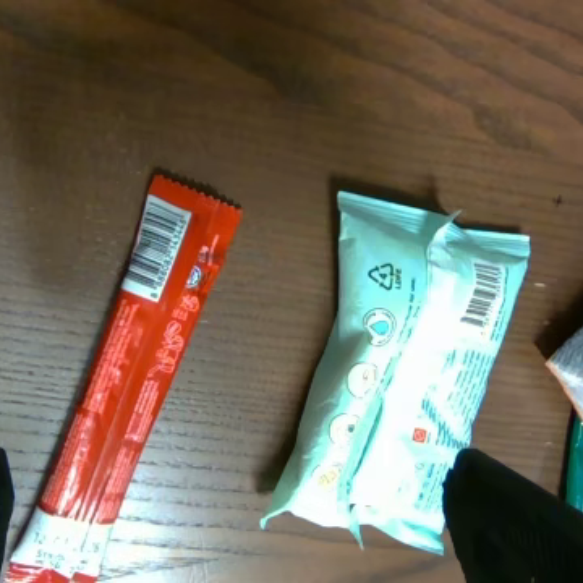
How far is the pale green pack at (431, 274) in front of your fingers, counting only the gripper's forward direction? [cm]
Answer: 9.6cm.
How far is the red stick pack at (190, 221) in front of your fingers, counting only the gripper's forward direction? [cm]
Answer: 10.1cm.
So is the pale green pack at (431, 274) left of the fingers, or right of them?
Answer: Right.
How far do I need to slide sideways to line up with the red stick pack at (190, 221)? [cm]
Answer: Left: 1.1cm.
